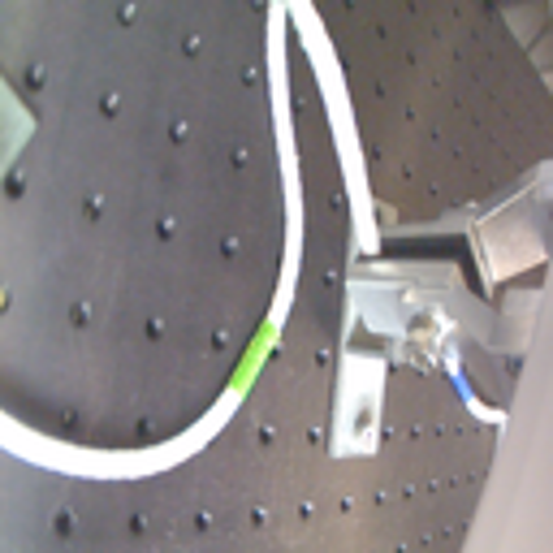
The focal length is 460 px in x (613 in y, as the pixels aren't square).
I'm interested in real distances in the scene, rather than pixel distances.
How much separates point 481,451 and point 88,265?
0.256 metres

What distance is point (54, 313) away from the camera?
0.123 metres

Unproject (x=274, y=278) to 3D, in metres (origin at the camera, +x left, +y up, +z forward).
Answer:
(0.000, 0.000, 0.171)

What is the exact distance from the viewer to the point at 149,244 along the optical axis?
14.1 cm

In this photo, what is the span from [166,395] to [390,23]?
0.174m

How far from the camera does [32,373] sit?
0.118 metres

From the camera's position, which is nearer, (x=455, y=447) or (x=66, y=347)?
(x=66, y=347)

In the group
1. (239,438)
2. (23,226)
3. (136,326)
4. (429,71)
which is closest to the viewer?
(23,226)

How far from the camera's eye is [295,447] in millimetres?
178

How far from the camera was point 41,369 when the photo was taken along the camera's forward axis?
120 millimetres

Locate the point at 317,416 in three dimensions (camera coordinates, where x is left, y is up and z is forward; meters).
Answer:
(-0.018, -0.042, 0.184)

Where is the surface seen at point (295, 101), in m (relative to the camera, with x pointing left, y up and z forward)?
(-0.009, 0.054, 0.180)

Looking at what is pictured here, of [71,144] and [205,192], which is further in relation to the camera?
[205,192]

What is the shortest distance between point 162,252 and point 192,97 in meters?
0.041

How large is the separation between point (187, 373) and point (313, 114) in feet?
0.305

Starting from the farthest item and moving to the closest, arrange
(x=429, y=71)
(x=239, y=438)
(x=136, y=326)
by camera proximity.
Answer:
1. (x=429, y=71)
2. (x=239, y=438)
3. (x=136, y=326)

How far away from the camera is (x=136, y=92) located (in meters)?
0.138

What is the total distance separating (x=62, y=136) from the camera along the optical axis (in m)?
0.124

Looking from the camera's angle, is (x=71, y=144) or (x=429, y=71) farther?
(x=429, y=71)

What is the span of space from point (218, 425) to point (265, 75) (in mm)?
98

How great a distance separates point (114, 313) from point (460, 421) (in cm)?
20.8

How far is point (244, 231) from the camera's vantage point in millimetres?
163

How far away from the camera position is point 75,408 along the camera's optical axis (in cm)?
12.6
